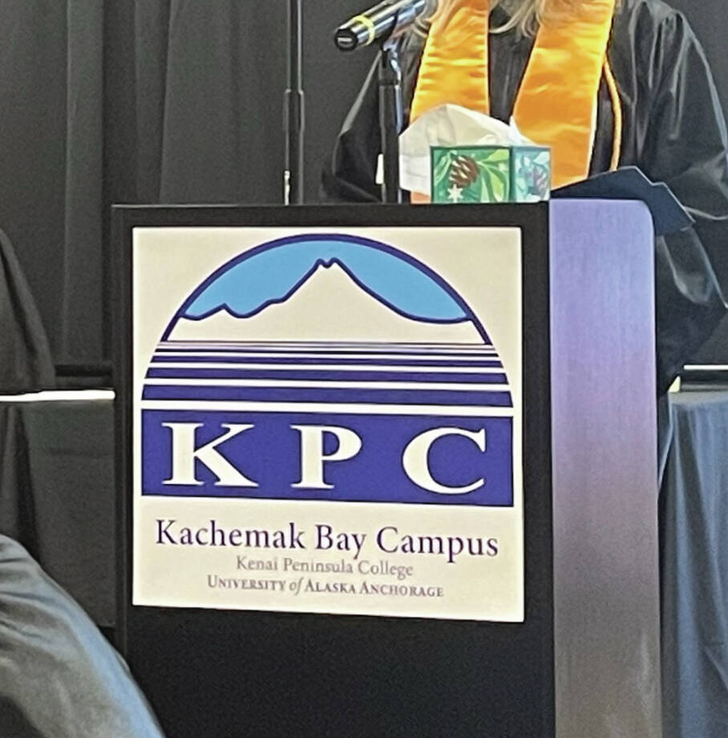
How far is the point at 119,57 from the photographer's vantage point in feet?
19.0

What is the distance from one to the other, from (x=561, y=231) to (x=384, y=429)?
30 centimetres

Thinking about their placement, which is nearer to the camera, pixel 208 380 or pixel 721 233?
pixel 208 380

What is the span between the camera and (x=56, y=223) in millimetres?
5890

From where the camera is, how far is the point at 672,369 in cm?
418

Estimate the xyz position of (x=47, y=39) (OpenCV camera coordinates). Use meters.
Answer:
(-0.73, -0.76, 5.86)

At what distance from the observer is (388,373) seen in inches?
114

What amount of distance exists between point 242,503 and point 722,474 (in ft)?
5.66

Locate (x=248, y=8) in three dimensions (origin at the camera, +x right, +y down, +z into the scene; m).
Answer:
(-0.26, -0.80, 5.63)

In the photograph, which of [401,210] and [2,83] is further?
[2,83]

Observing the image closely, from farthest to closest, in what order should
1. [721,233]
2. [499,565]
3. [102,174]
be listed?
[102,174]
[721,233]
[499,565]

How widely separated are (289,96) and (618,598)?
765 millimetres

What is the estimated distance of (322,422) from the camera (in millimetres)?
2923

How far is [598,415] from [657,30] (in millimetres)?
1511

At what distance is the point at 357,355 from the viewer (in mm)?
2901

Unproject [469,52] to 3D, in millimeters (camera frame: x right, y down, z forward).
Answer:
(178, -535, 4310)

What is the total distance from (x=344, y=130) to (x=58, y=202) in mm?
1671

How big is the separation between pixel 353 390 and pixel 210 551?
0.28 m

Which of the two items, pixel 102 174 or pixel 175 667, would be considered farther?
pixel 102 174

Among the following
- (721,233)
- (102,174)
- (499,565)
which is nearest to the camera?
(499,565)

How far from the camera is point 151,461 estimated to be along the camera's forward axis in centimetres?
301

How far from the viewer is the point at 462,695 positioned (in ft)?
9.63

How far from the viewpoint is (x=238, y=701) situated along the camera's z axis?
120 inches
